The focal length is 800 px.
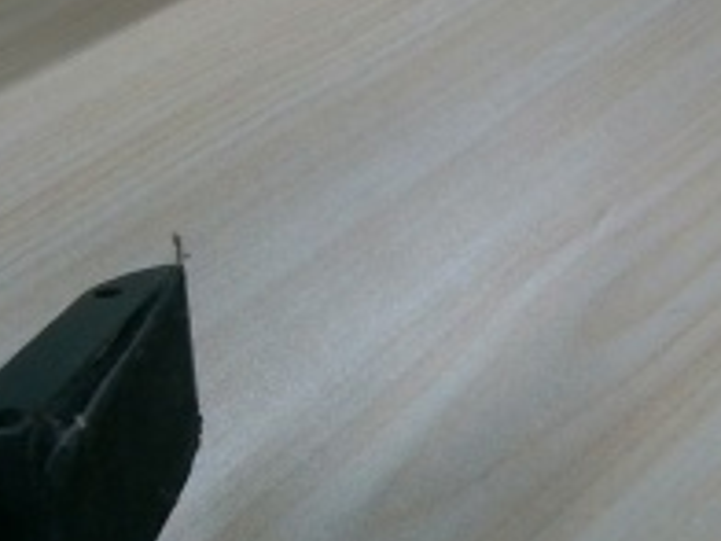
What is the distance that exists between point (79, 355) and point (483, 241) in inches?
3.52

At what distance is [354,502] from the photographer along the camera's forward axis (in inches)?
4.90

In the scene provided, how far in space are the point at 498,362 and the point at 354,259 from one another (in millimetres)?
32

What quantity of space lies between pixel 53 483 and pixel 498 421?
0.272ft

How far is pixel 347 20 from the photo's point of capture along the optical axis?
17.4 centimetres

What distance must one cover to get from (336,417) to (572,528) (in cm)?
4.1

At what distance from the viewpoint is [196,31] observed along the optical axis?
0.170m

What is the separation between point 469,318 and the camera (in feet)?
0.459

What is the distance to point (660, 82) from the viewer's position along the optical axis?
169 millimetres

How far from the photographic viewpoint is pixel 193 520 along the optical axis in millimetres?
122

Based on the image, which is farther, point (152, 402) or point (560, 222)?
point (560, 222)

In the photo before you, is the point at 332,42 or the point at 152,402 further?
the point at 332,42

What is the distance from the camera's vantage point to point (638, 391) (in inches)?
5.30

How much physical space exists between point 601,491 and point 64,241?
0.101m

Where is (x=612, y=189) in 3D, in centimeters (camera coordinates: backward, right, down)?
(-15.5, 5.0, -1.6)

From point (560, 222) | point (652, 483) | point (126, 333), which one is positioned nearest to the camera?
point (126, 333)

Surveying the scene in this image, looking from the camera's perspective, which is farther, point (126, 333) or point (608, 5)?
point (608, 5)

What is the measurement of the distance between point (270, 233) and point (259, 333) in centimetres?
2.0

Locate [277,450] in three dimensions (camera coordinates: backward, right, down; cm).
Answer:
(-12.8, -1.3, 2.8)

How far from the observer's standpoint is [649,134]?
0.532 feet

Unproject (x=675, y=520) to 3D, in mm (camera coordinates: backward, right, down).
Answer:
(-124, 50, 40)

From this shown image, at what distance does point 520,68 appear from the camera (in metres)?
0.169

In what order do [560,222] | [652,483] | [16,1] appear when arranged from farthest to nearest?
[16,1], [560,222], [652,483]
